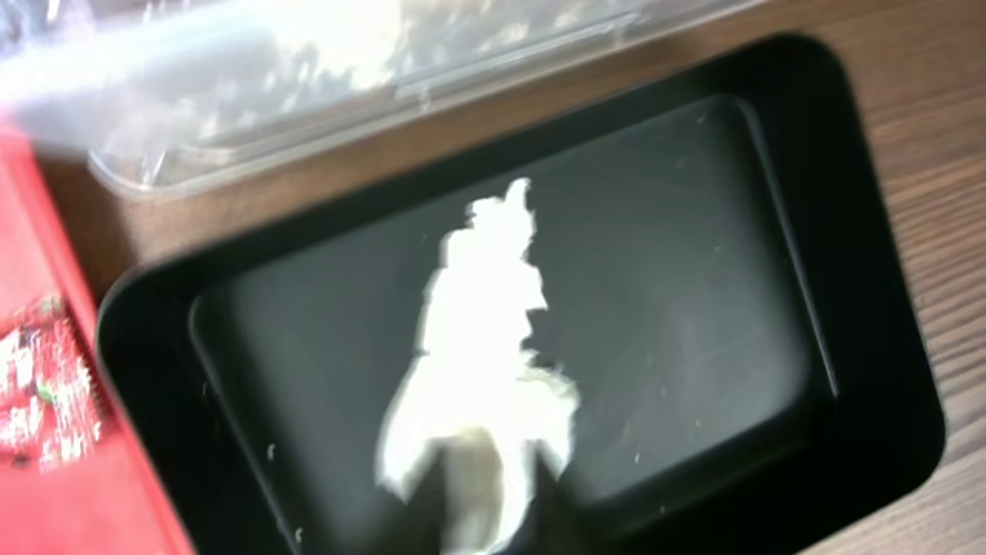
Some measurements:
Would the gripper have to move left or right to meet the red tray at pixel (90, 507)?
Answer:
left
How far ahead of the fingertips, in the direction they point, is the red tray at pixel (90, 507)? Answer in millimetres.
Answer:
roughly 58 mm
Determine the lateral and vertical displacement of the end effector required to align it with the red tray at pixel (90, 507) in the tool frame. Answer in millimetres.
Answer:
148 mm to the left / 83 mm down
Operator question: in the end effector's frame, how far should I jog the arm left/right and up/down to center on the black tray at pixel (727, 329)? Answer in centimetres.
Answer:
11 cm to the right / 4 cm down
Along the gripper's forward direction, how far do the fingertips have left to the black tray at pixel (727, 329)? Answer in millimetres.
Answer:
roughly 124 mm
